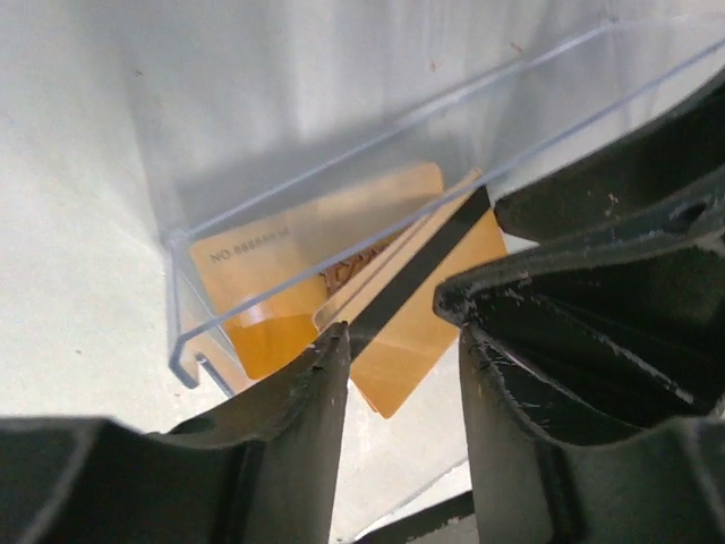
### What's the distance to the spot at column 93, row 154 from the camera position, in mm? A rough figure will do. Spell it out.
one hundred forty-two millimetres

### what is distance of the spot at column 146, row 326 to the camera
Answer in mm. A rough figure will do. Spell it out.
one hundred sixty-nine millimetres

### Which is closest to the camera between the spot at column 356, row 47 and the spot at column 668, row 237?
the spot at column 668, row 237

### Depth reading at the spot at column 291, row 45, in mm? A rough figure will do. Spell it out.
one hundred forty-eight millimetres

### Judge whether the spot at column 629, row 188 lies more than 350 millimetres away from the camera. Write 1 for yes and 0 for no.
0

